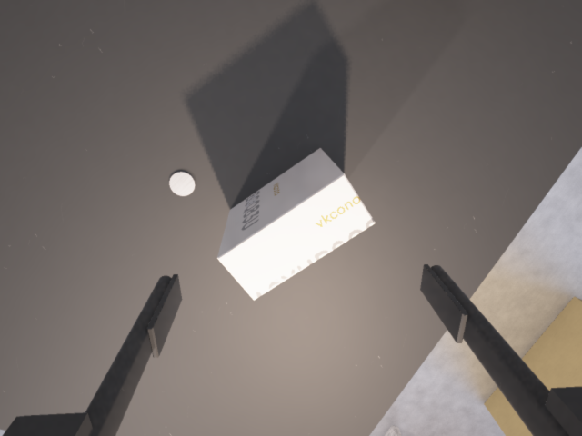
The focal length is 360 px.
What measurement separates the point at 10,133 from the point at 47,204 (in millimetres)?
56

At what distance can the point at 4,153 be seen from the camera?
0.26 m

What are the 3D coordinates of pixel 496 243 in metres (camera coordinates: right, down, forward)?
(0.184, 0.023, 0.318)

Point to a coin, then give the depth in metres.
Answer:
(182,183), 0.276 metres

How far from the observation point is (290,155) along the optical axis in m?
0.28

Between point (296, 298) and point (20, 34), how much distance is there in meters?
0.28

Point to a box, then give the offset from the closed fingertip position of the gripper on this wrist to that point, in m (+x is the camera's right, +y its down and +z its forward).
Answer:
(291, 223), offset (-0.005, -0.025, 0.046)

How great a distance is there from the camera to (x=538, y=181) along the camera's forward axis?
0.983 ft

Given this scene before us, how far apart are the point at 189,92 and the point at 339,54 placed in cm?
11.1

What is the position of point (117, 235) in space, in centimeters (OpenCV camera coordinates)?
(-14.1, 1.4, 28.9)

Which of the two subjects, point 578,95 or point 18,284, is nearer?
point 578,95

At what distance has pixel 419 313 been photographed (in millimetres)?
339

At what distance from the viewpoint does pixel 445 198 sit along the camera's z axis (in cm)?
29.9

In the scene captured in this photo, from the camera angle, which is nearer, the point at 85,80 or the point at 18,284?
the point at 85,80

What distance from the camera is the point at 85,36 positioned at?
238 mm

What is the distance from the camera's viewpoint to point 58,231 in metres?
0.28

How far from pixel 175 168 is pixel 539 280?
1518mm

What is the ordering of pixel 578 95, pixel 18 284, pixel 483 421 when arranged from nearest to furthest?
pixel 578 95 < pixel 18 284 < pixel 483 421

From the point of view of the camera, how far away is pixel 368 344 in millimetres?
347
